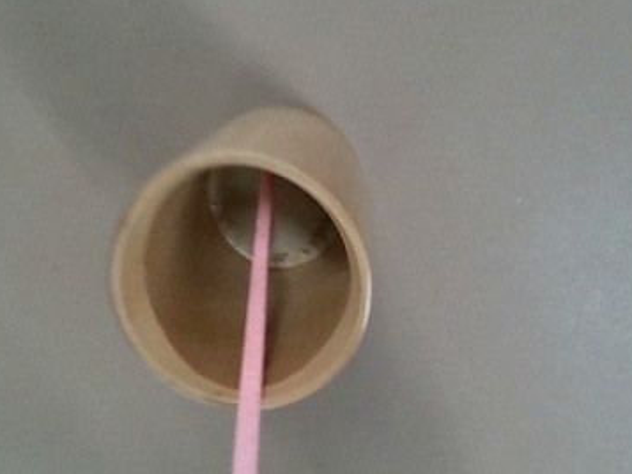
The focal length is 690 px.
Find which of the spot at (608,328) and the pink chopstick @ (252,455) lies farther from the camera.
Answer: The spot at (608,328) is the more distant one.
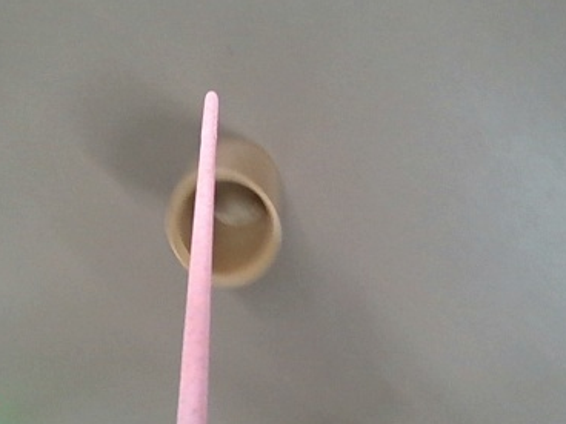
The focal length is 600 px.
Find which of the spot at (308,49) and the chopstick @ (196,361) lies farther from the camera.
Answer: The spot at (308,49) is the more distant one.
